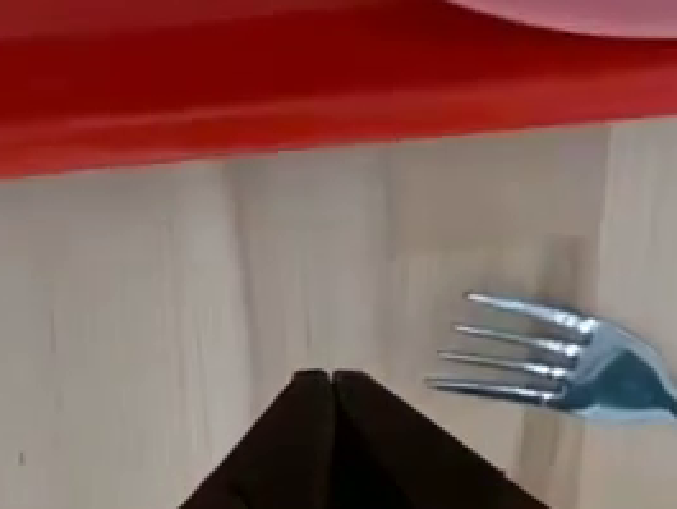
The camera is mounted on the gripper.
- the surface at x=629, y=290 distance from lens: 20.0 centimeters.
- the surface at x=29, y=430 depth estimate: 18.4 centimeters.
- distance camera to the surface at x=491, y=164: 18.5 centimeters.
